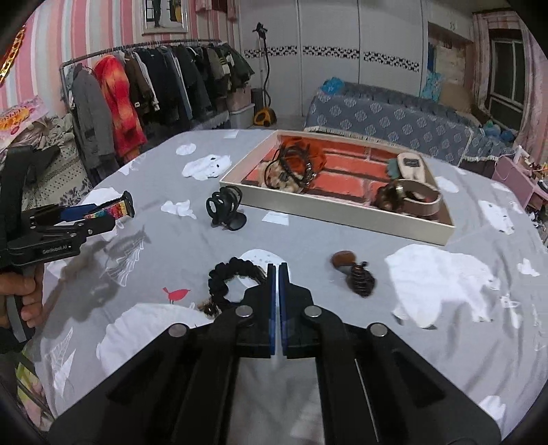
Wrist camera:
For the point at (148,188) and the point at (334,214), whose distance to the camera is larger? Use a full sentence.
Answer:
For the point at (148,188) versus the point at (334,214), the deeper object is the point at (148,188).
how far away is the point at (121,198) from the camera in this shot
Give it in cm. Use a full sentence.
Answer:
From the viewpoint of this photo, the point at (121,198) is 20 cm away.
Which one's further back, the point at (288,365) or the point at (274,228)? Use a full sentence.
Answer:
Looking at the point at (288,365) and the point at (274,228), the one further back is the point at (274,228).
